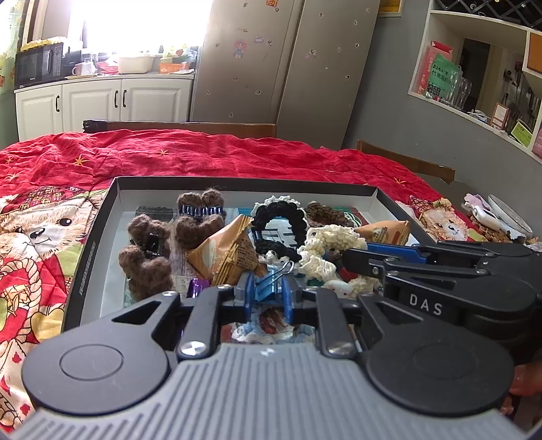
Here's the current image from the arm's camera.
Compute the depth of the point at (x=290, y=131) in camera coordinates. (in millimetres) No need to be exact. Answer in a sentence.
I'd estimate 1344 mm.

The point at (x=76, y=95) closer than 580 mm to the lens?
No.

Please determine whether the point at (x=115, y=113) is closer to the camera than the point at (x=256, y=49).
No.

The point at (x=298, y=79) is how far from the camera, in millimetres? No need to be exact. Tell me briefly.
Around 1187 mm.

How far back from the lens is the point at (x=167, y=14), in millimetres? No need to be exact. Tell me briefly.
Roughly 1328 mm from the viewpoint.

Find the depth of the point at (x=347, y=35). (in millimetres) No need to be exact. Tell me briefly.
Depth: 1086 mm.

